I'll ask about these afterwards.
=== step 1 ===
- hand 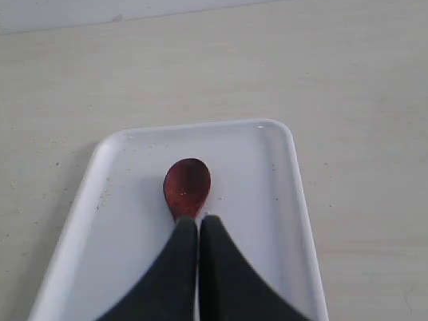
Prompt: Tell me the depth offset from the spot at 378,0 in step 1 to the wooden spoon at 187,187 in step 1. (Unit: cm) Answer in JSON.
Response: {"estimate_cm": -24.0}

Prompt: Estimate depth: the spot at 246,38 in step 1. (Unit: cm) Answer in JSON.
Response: {"estimate_cm": 54.4}

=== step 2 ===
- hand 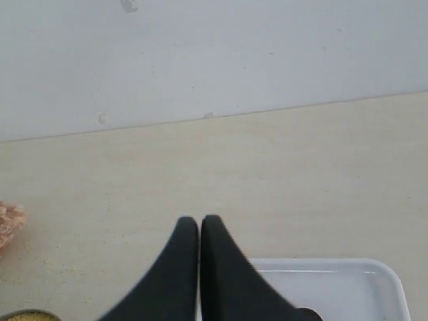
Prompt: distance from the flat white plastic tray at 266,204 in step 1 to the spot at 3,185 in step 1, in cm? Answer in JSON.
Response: {"estimate_cm": 26.1}

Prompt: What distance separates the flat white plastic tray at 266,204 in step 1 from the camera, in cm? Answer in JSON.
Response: {"estimate_cm": 33.0}

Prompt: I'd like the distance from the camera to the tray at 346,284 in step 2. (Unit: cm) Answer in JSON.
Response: {"estimate_cm": 41.3}

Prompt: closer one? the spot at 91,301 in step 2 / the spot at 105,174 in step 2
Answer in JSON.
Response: {"estimate": "spot at 91,301 in step 2"}

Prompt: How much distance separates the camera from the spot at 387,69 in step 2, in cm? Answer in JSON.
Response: {"estimate_cm": 61.3}

